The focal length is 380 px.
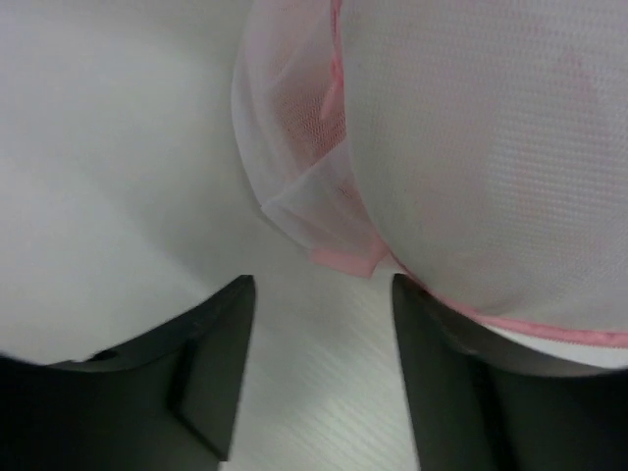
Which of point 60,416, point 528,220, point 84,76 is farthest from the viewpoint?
point 84,76

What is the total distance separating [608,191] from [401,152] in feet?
0.150

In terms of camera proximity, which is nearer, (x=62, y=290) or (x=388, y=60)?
(x=388, y=60)

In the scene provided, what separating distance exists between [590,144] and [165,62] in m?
0.210

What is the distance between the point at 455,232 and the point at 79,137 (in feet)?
0.631

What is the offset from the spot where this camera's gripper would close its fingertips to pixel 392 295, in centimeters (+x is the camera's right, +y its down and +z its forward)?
(2.7, 0.3, -0.5)

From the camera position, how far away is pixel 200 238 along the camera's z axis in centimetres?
19.7

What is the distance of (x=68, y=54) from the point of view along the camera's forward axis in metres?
0.203

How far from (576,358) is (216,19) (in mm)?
292

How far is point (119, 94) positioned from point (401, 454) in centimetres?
24.1

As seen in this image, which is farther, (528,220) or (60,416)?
(528,220)

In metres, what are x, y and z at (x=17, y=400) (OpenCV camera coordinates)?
(-0.032, 0.017, 0.040)

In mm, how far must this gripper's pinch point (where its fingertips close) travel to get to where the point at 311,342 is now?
60

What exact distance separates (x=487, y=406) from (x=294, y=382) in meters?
0.144

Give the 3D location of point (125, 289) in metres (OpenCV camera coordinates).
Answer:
(-0.094, 0.026, 0.185)

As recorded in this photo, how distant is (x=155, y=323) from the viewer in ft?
0.605

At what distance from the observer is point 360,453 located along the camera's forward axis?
7.51 inches

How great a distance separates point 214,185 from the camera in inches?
8.01

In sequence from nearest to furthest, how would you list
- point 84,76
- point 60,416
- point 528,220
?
1. point 60,416
2. point 528,220
3. point 84,76

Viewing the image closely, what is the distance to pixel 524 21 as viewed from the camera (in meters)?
0.077

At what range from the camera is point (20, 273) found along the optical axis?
0.178 m

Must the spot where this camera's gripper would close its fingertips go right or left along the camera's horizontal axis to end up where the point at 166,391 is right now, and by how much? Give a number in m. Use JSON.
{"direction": "left", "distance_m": 0.028}

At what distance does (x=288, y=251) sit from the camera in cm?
20.4

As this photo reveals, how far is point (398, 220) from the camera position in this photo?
111 mm

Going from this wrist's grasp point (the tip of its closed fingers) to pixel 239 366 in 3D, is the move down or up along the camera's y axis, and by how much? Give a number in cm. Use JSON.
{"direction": "down", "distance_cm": 2.3}

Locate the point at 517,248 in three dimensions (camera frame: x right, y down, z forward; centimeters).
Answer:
(4.9, 0.3, 9.4)

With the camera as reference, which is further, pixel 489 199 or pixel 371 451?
pixel 371 451
